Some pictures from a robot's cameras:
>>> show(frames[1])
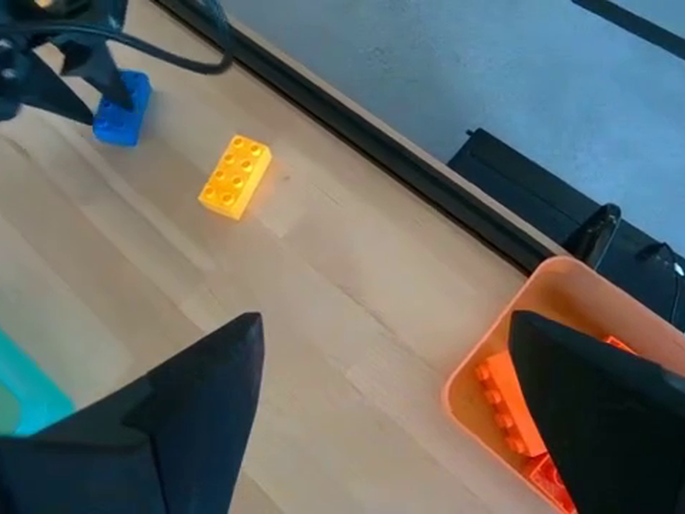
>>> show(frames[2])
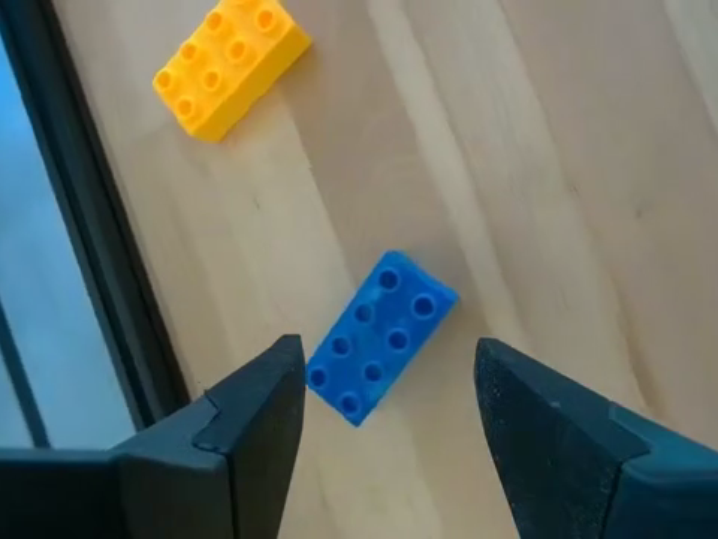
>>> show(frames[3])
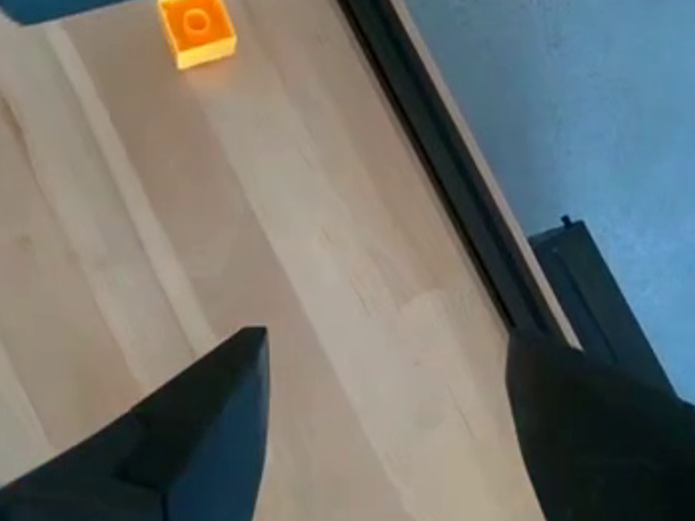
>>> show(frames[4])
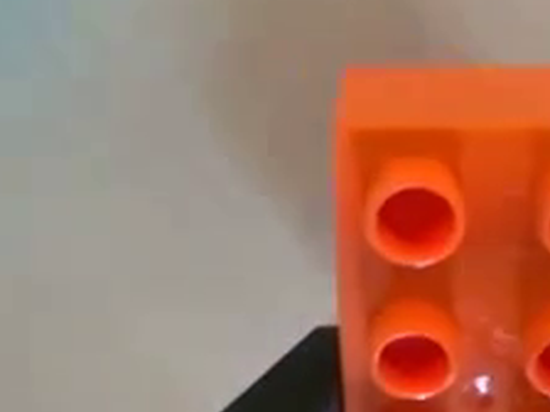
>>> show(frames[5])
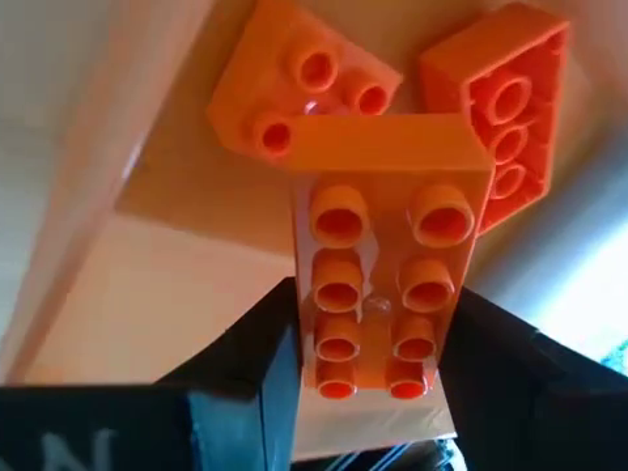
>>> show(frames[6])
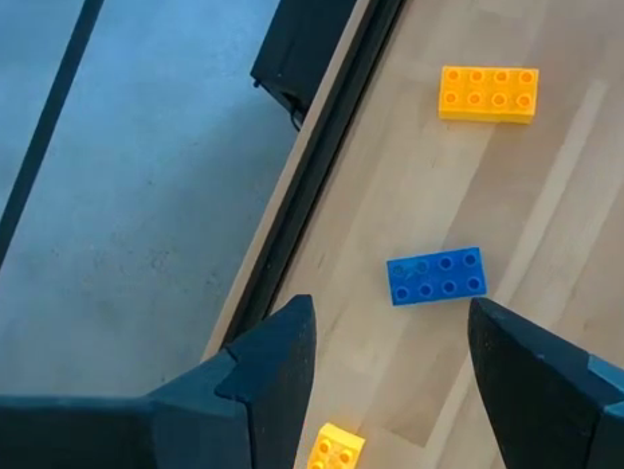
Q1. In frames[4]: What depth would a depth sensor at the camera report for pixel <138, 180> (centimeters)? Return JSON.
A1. {"value_cm": 17.6}

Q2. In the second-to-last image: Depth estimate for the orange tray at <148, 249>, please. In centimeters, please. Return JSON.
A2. {"value_cm": 12.9}

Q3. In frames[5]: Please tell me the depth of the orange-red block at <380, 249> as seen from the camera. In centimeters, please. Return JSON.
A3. {"value_cm": 7.4}

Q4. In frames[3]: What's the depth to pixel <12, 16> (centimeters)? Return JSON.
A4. {"value_cm": 16.8}

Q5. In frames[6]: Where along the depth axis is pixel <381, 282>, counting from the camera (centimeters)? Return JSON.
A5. {"value_cm": 31.9}

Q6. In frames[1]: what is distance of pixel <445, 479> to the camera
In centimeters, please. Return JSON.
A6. {"value_cm": 31.5}

